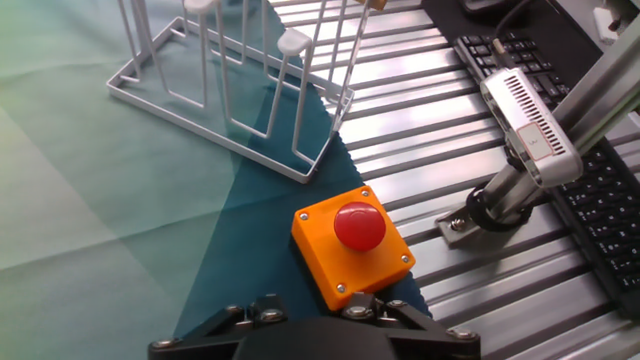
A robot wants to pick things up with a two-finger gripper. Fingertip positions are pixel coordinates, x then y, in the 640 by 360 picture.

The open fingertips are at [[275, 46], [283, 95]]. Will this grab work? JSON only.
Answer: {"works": true}

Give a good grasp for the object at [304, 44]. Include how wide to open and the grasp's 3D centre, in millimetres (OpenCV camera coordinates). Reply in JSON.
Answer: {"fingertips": [[257, 54], [329, 78]], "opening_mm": 60, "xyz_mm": [-23, -85, 354]}

